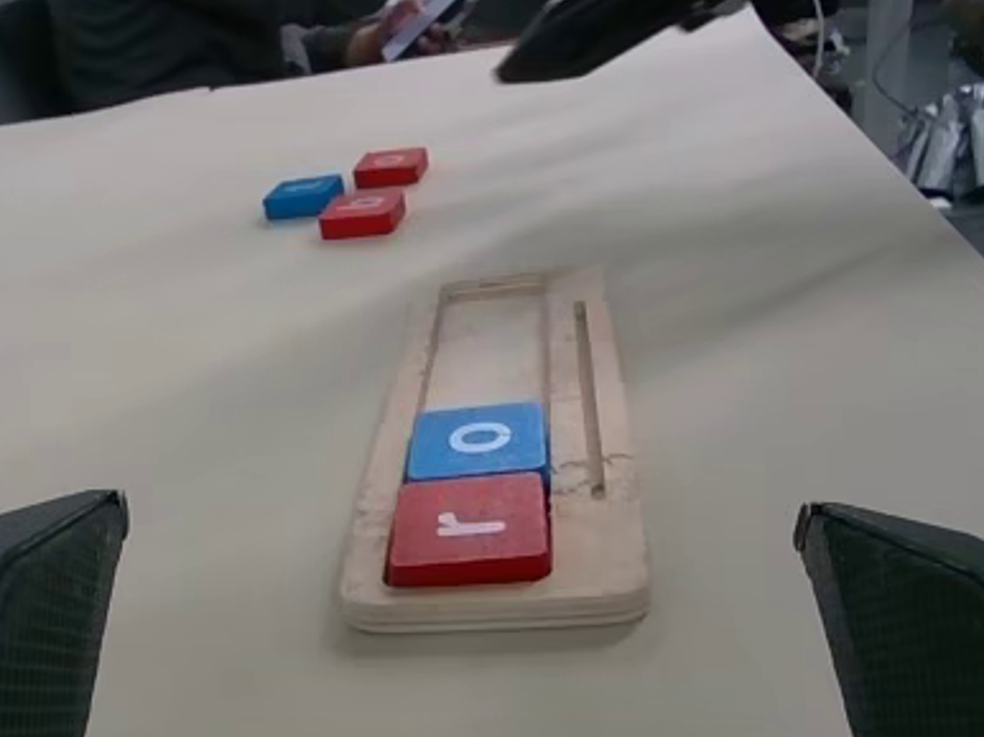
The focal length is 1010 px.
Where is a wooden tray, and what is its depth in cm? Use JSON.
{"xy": [508, 337], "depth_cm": 28.8}
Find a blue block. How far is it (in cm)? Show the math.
Location: (485, 439)
Endpoints: (411, 443), (546, 443)
Size in pixels = 546 − 411 = 135 px
Real size ≈ 3.1 cm
Distance from the camera = focal length × real size ÷ size in pixels = 1010 × 3.1 ÷ 135 = 23.2 cm
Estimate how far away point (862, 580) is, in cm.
9.1
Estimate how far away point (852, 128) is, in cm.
41.6
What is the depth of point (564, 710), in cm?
17.5
